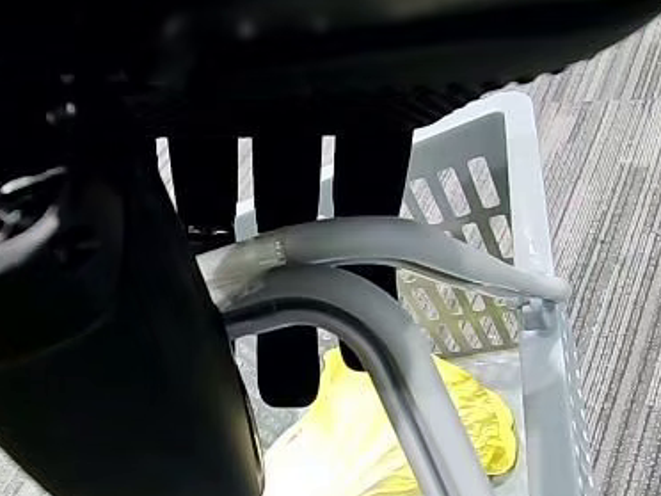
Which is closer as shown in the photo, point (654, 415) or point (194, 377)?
point (194, 377)

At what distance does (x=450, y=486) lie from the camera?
0.355ft

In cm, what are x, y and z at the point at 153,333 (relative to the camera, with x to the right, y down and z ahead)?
(-2.0, 1.0, 5.9)

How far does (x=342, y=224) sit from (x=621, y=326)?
70.4 centimetres

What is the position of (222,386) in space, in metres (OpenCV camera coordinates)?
(-0.015, 0.019, 0.072)

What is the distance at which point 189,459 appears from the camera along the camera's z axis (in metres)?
0.071

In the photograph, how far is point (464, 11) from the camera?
0.177 ft

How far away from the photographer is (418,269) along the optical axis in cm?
11.8

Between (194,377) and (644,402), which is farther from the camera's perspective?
(644,402)

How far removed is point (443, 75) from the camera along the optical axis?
6.0 cm

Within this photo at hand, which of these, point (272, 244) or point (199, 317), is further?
point (272, 244)

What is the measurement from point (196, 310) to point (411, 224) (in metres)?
0.057

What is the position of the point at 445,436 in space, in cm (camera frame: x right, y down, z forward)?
(2.0, 3.4, 9.7)

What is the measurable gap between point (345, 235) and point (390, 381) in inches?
1.12

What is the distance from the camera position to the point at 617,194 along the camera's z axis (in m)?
0.836

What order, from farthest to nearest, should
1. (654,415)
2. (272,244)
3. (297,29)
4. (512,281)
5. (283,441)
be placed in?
(654,415), (283,441), (512,281), (272,244), (297,29)

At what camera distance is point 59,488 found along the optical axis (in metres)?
0.066

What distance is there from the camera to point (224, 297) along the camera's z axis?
91 mm

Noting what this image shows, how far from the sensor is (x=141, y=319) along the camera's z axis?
5.7cm

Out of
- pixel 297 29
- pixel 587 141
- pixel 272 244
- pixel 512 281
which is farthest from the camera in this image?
pixel 587 141

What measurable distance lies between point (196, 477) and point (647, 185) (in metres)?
0.883

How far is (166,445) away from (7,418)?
2.0cm

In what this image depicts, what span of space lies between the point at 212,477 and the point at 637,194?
87.1cm
